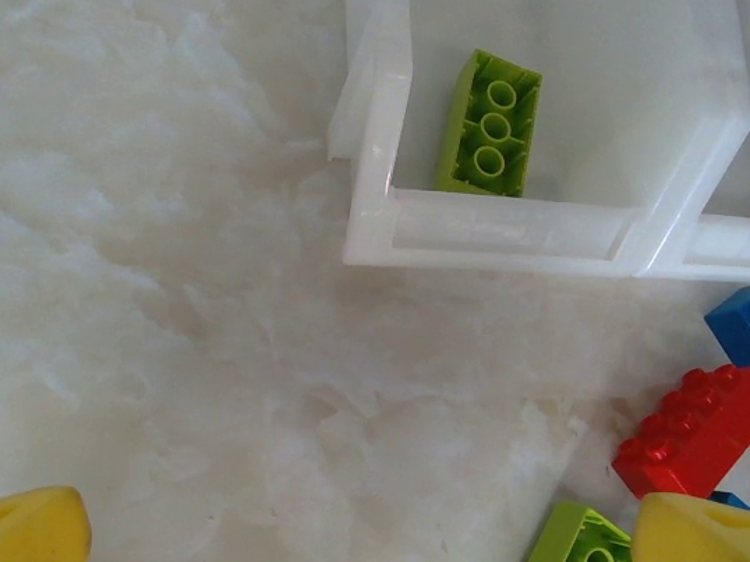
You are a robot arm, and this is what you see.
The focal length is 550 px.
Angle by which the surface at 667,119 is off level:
90°
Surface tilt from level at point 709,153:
51°
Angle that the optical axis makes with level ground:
67°
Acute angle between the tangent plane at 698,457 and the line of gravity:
88°
